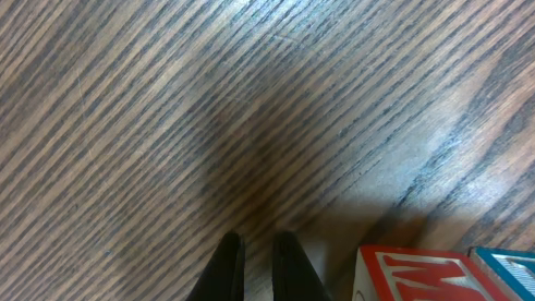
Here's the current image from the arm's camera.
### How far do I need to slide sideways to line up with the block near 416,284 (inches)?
Right: 1.5 in

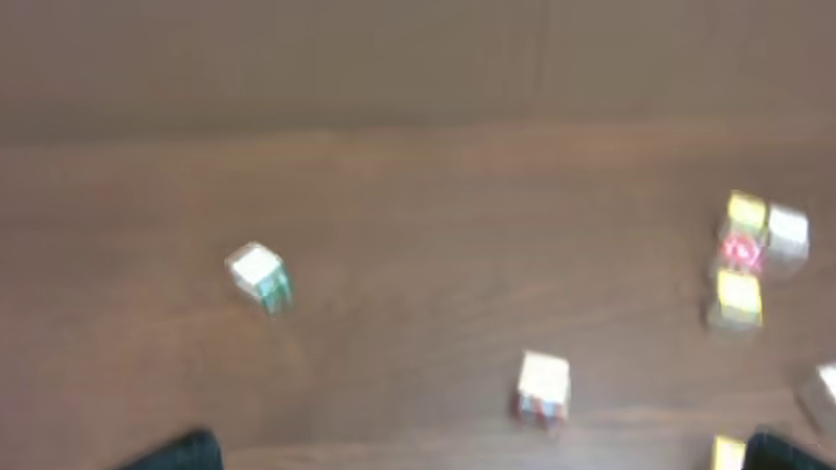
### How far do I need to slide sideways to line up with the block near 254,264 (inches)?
Left: 6.7 in

